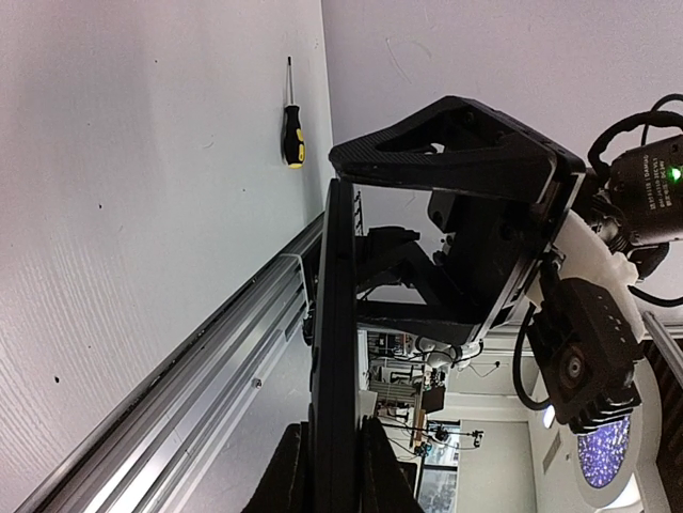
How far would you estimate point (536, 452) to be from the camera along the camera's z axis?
432.7cm

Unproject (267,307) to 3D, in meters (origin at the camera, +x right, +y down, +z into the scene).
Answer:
(-0.073, 0.065, 0.407)

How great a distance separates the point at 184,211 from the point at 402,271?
0.610ft

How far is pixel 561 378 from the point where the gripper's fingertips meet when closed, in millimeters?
91

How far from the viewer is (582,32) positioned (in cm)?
48.0

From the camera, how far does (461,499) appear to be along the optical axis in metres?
4.21

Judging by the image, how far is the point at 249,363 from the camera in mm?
364

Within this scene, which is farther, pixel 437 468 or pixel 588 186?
pixel 437 468

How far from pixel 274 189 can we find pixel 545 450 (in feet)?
18.19

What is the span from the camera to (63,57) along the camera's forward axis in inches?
6.05

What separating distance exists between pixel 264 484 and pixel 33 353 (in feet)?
0.58

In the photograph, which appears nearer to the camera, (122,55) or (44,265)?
(44,265)

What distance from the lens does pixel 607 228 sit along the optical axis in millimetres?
166

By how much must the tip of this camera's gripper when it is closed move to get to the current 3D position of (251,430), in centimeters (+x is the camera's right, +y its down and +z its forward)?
(-9.0, 14.9, 27.5)

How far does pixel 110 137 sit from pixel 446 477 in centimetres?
595.9

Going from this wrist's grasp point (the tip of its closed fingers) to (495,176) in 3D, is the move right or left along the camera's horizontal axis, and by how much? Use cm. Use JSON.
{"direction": "right", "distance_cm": 5.9}

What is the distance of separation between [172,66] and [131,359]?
22.7 centimetres

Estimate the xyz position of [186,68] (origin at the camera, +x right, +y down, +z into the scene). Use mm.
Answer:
(-123, -153, 264)

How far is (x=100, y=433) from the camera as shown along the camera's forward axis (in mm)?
191

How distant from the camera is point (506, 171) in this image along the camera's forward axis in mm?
118

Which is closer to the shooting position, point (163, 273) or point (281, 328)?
point (163, 273)

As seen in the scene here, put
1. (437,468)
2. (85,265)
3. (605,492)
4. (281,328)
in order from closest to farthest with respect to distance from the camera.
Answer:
(85,265) < (281,328) < (605,492) < (437,468)

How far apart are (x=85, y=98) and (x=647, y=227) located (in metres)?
0.33

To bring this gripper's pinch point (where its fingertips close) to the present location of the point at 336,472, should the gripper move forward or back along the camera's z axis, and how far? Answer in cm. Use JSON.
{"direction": "back", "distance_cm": 2.6}

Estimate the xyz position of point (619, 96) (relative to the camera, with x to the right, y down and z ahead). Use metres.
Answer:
(0.549, -0.293, 0.501)

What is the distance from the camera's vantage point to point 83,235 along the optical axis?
18.7cm

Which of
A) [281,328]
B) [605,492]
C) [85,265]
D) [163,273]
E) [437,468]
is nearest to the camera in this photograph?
[85,265]
